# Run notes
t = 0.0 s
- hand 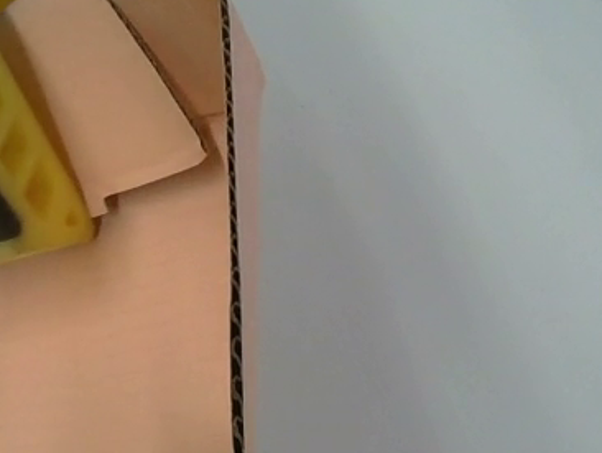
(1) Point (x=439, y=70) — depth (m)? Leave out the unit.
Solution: 0.384
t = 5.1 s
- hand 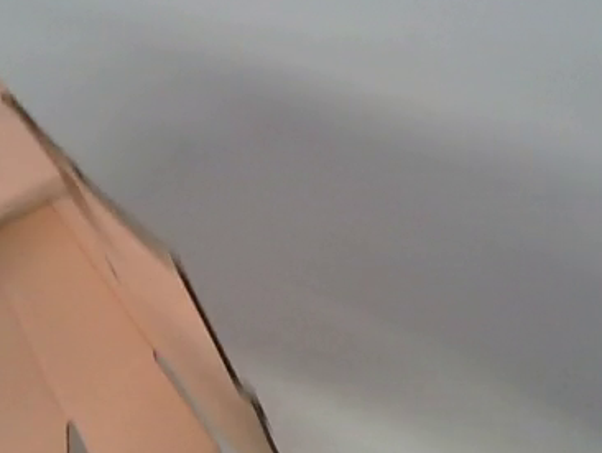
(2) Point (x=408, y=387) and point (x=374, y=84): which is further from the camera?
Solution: point (x=374, y=84)
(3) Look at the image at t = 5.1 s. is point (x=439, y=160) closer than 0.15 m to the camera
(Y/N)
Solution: N
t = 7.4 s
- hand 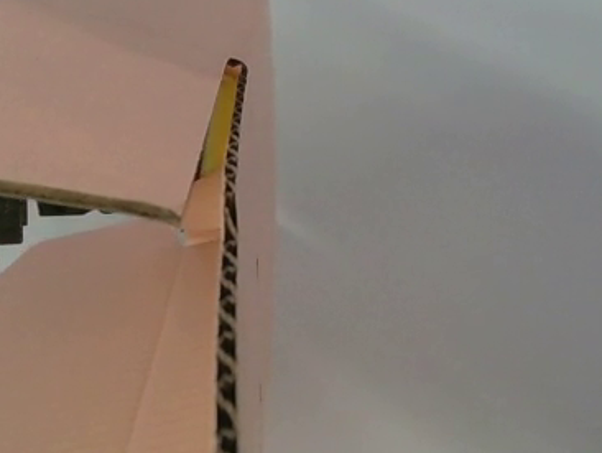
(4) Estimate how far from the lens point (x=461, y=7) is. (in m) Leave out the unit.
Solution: 0.446
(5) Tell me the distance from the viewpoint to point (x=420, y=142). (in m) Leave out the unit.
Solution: 0.390
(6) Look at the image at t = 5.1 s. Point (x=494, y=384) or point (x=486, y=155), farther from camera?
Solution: point (x=486, y=155)
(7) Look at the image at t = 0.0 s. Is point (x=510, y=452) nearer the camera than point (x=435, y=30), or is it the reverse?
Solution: point (x=510, y=452)
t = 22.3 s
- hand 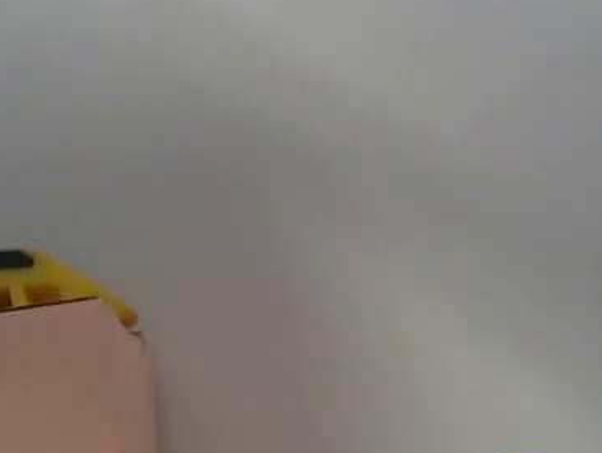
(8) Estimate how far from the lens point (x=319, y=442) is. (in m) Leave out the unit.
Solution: 0.220
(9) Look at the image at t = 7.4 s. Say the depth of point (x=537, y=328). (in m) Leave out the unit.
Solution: 0.314
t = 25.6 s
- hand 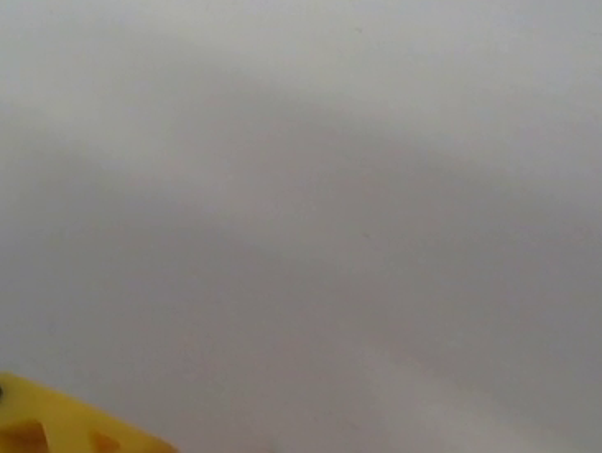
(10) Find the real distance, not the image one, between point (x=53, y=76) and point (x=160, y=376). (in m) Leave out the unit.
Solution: 0.132
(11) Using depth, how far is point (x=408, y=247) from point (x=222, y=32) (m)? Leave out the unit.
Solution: 0.106
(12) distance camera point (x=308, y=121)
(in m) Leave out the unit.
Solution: 0.210
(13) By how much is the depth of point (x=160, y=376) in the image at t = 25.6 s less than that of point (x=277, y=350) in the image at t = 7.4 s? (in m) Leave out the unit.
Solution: 0.135
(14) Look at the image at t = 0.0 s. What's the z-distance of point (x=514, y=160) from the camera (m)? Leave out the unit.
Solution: 0.383
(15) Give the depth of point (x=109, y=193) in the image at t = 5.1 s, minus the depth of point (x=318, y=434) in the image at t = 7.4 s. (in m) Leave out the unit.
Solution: 0.107
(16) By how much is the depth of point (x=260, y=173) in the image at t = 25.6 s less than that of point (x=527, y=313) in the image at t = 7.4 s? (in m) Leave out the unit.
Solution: 0.109
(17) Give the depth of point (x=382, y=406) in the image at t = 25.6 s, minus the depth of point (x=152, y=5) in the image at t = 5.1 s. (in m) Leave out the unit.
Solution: -0.337
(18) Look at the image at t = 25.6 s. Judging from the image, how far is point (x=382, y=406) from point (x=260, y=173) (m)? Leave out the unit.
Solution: 0.082
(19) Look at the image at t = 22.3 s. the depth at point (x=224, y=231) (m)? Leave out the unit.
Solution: 0.247
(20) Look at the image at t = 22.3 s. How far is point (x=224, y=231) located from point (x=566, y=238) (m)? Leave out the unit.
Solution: 0.120
